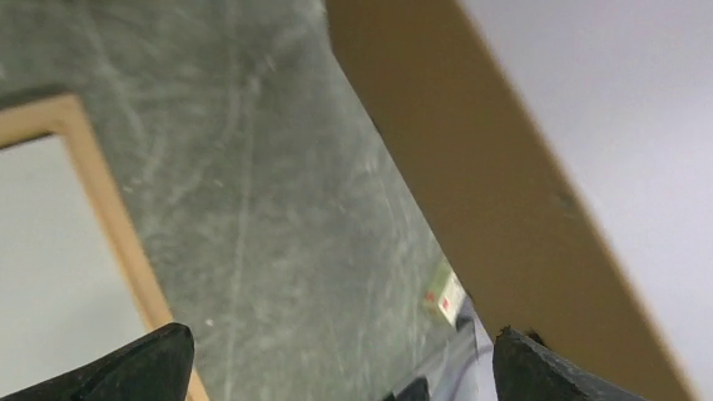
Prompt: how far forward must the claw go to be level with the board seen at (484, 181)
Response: Approximately 17.8 cm.

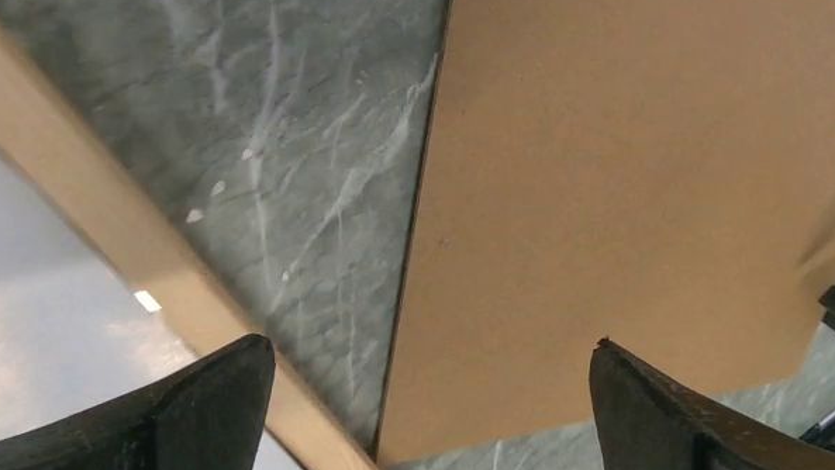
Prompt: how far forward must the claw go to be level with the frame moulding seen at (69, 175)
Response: Approximately 3.6 cm.

